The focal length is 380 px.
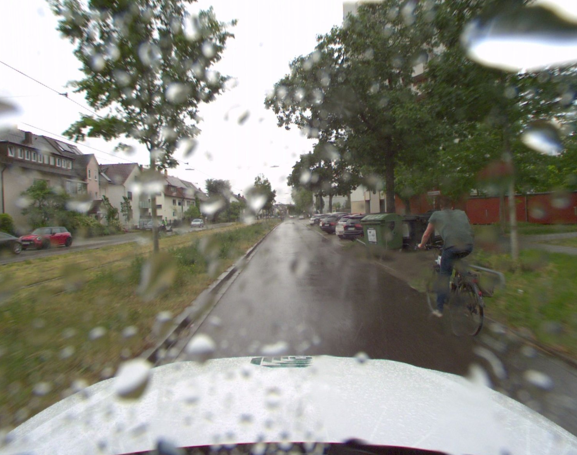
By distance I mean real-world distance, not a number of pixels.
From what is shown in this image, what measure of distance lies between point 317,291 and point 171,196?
75.6 meters

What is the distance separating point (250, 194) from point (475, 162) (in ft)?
87.1

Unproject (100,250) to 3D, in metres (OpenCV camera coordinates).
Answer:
(-10.46, 1.26, 20.49)

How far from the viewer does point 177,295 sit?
6706mm

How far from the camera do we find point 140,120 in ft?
24.9

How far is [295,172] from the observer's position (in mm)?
41811

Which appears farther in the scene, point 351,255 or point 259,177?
point 259,177

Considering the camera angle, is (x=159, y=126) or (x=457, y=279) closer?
(x=457, y=279)

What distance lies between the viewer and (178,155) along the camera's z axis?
745 cm

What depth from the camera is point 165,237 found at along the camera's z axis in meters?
31.7

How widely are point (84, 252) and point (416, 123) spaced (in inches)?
663

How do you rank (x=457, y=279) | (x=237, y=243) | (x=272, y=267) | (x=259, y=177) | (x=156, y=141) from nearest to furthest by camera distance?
(x=457, y=279) → (x=156, y=141) → (x=272, y=267) → (x=237, y=243) → (x=259, y=177)

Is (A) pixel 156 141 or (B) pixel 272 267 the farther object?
(B) pixel 272 267

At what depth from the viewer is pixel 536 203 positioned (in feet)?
91.4

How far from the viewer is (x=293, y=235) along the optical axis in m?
27.9

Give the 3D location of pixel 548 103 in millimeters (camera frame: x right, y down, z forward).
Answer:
(4548, -2152, 6703)

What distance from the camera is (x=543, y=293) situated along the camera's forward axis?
5.72 m

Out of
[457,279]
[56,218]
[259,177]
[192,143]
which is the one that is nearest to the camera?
[457,279]

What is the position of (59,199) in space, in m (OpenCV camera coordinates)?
(-20.43, -2.45, 32.65)

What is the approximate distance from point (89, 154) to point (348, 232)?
38952 mm

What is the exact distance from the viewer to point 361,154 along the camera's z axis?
53.3ft

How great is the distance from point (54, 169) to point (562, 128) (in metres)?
43.7

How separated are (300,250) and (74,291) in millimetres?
9544
